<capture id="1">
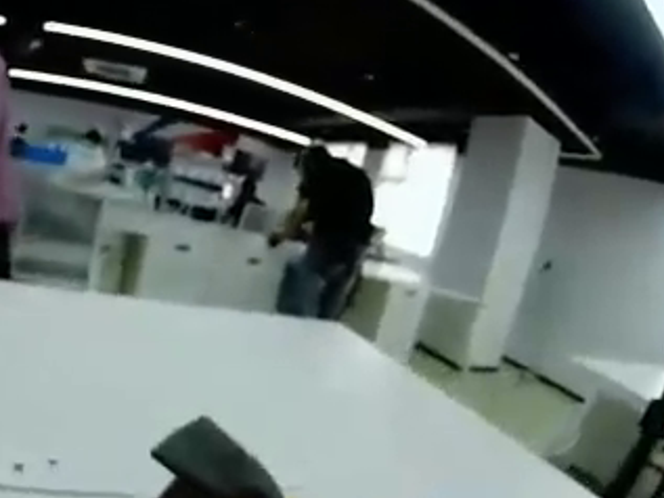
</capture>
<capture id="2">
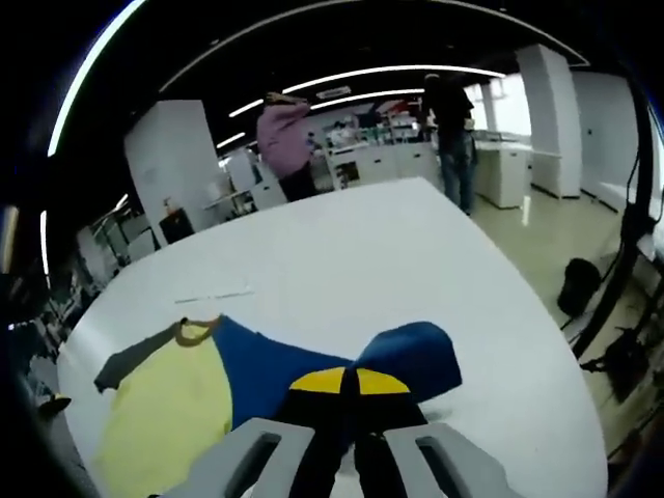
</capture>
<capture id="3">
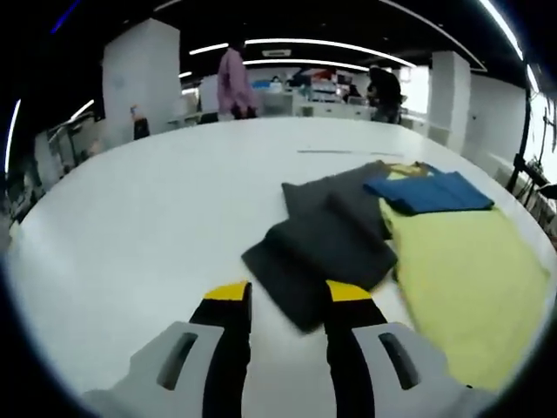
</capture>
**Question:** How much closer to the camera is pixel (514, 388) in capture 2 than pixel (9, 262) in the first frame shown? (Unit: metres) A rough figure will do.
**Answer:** 1.3 m

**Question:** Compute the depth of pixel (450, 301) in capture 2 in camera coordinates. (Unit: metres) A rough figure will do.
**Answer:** 0.3 m

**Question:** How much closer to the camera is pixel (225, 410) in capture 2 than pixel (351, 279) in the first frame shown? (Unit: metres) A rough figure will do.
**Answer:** 2.2 m

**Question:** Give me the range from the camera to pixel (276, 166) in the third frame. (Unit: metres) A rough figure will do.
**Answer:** 0.3 m

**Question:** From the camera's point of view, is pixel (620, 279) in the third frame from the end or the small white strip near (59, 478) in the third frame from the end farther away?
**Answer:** Pixel (620, 279) in the third frame from the end

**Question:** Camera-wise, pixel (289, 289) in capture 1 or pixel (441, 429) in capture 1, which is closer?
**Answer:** Pixel (441, 429) in capture 1

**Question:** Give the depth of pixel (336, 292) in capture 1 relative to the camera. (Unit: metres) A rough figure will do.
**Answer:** 2.4 m

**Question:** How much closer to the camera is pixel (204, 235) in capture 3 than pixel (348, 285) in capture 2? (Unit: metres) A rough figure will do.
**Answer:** 0.2 m

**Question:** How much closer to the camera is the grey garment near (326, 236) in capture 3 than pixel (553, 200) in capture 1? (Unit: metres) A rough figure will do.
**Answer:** 4.5 m

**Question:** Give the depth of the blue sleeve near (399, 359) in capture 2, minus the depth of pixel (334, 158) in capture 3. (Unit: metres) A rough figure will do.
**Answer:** -0.2 m

